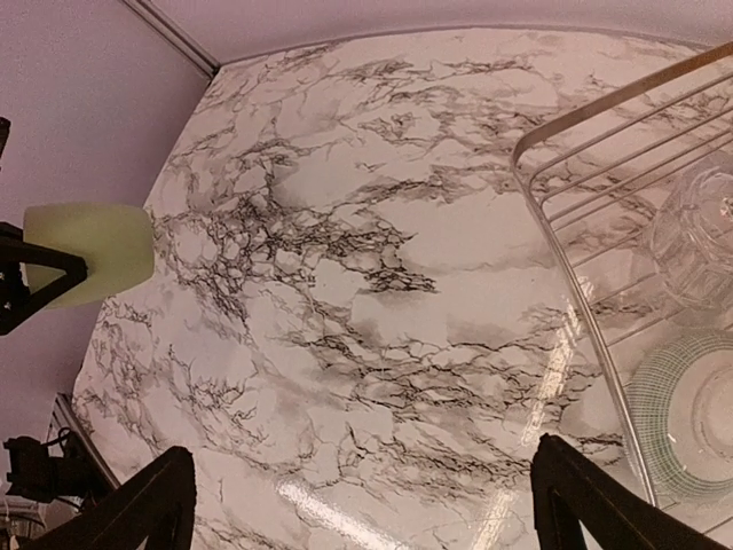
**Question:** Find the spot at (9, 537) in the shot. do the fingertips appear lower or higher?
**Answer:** higher

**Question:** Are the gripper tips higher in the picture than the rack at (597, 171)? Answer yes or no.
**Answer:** no

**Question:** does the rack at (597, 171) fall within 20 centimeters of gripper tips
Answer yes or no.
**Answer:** no

